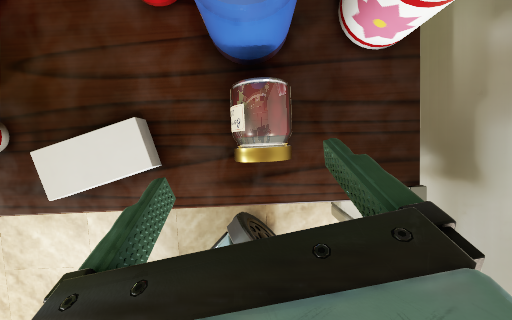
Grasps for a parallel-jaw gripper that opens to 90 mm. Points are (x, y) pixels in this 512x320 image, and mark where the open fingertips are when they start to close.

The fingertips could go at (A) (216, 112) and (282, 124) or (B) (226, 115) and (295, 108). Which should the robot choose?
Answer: B

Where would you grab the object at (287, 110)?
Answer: [[224, 112], [297, 108]]

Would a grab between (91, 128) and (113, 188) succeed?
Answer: Yes

